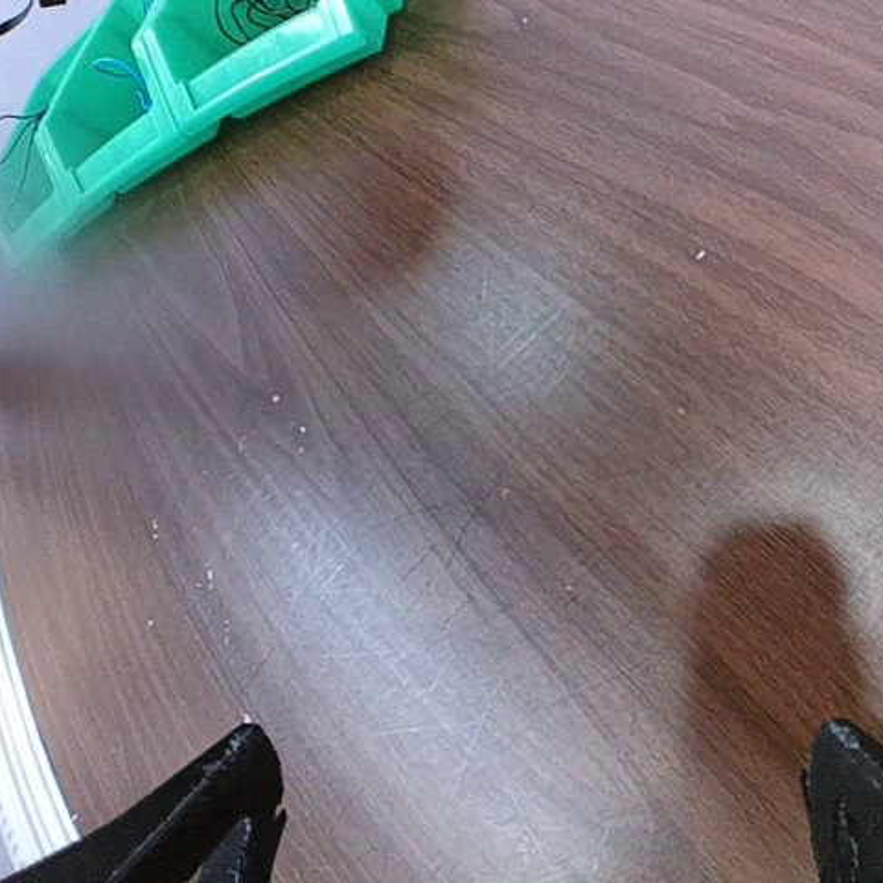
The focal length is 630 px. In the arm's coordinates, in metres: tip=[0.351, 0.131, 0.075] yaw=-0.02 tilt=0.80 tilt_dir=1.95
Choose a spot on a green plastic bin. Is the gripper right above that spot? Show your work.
Green plastic bin: pixel (214, 78)
Spot straight below the gripper: (637, 717)
Error right in the picture ≈ -0.175 m
Error up in the picture ≈ 0.272 m
Picture right, in the arm's axes = (cos(yaw), sin(yaw)) = (cos(-0.02), sin(-0.02)) = (1.000, -0.020)
Picture up, in the arm's axes = (-sin(yaw), cos(yaw)) = (0.020, 1.000)
Move = error right × picture right + error up × picture up = -0.175 × (1.000, -0.020) + 0.272 × (0.020, 1.000) = (-0.170, 0.276) m
Goal = tip + move = (0.351, 0.131) + (-0.170, 0.276) = (0.181, 0.407) m
Distance to move = √((-0.170)² + 0.276²) = 0.324 m
Lined up (within 0.02 m)? 0.324 ≥ 0.02, so no
